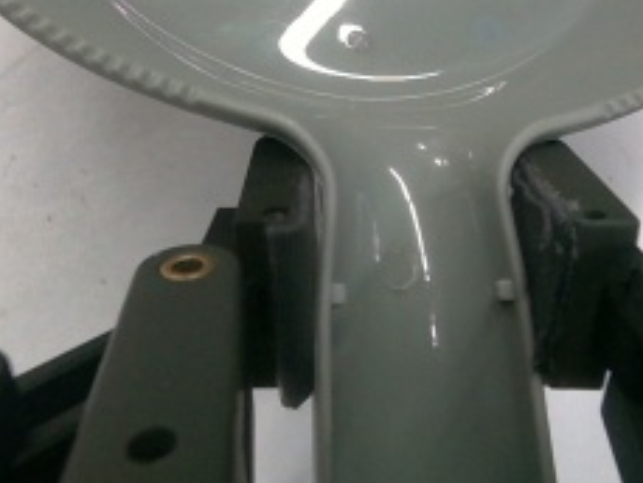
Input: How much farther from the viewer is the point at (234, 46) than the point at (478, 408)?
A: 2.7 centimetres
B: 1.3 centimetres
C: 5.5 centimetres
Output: A
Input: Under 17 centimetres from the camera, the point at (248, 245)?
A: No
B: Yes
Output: B
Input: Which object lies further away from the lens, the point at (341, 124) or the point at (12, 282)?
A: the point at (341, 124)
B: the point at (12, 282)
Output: B
